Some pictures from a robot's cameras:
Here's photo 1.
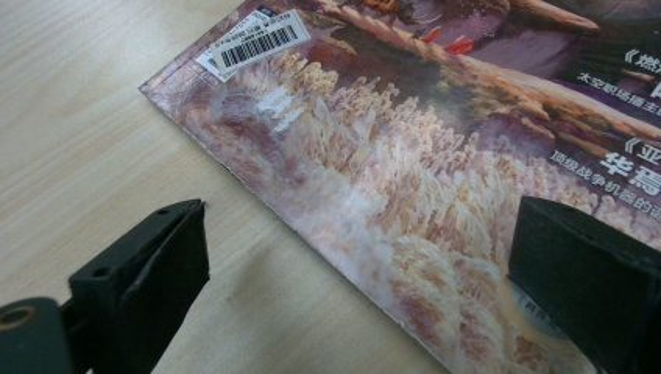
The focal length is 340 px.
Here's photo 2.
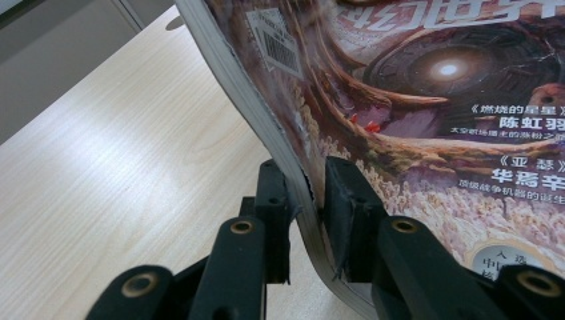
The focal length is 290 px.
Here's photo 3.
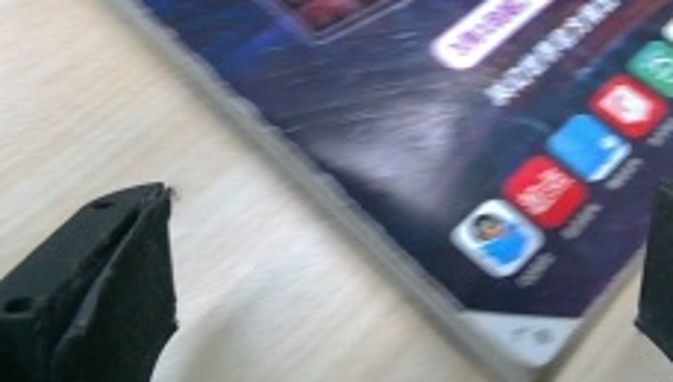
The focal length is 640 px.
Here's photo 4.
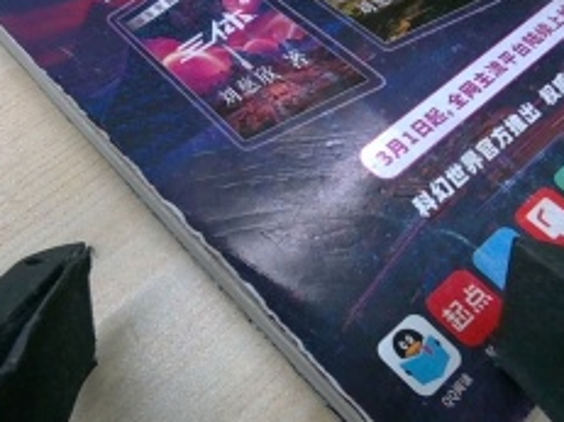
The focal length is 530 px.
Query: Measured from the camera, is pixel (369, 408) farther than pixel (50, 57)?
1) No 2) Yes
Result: 1
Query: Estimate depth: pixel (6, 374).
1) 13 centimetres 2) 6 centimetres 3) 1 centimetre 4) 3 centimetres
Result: 2
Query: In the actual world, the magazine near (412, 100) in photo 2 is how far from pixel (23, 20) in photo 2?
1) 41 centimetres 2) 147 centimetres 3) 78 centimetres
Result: 2
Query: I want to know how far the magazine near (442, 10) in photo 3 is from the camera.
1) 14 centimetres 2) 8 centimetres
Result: 1
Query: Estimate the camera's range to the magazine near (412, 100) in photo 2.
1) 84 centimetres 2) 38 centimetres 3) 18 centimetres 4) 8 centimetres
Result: 3
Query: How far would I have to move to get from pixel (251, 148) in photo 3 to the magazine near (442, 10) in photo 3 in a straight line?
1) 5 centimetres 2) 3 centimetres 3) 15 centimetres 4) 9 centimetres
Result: 1
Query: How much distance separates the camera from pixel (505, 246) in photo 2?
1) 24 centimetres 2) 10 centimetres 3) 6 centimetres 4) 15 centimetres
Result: 2
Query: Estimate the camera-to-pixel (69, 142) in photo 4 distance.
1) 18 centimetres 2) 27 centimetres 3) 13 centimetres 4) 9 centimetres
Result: 3
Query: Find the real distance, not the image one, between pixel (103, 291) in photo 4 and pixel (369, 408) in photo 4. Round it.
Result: 6 centimetres
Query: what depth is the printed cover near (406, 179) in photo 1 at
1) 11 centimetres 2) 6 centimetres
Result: 1
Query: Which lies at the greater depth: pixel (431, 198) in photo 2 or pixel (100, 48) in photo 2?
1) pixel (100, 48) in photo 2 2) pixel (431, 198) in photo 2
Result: 1
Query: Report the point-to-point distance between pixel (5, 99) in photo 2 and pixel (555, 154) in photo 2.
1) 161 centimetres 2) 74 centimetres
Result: 1
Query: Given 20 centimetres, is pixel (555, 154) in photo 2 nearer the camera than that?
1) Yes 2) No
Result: 1
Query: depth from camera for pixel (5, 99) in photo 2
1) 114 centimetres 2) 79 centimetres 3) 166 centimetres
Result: 1
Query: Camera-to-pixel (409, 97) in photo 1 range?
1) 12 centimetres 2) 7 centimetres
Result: 1
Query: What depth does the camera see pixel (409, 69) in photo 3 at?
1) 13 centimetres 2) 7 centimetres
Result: 1
